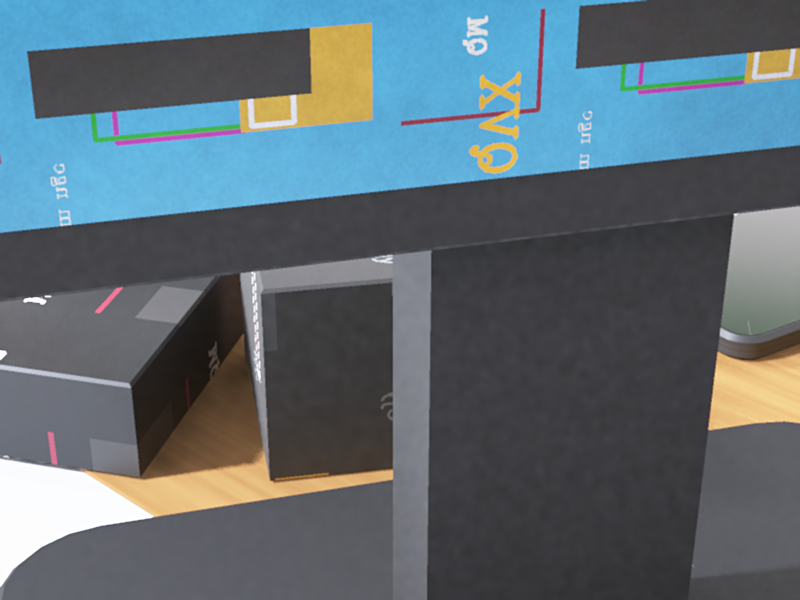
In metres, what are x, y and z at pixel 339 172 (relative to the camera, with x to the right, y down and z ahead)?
(-0.009, -0.019, 0.223)

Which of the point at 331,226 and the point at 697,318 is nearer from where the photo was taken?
the point at 331,226

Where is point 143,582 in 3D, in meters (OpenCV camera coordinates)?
(-0.057, 0.063, 0.328)

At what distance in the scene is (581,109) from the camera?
229 millimetres

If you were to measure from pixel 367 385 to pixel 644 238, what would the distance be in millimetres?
129

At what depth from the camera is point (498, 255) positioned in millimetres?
249

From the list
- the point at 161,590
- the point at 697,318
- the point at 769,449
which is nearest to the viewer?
the point at 697,318

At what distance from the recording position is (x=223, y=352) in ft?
1.407

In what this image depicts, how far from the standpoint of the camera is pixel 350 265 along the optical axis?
363 millimetres

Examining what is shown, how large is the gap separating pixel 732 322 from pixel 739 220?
2.83 inches

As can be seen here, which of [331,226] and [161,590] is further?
[161,590]

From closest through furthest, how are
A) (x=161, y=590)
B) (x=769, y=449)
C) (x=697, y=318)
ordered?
(x=697, y=318) → (x=161, y=590) → (x=769, y=449)

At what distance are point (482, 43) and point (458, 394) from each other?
0.068m

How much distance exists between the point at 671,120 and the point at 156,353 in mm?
185

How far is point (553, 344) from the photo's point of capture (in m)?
0.260

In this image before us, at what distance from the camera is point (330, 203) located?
0.225 meters

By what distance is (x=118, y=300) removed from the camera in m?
0.404

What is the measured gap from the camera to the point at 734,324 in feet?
1.425

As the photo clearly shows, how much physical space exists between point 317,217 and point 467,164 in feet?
0.081

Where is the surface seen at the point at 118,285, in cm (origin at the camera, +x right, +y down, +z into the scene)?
(-4.2, -0.2, 22.2)

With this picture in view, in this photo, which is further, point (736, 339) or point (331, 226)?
point (736, 339)

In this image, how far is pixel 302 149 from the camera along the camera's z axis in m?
0.219

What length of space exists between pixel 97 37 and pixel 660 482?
140mm
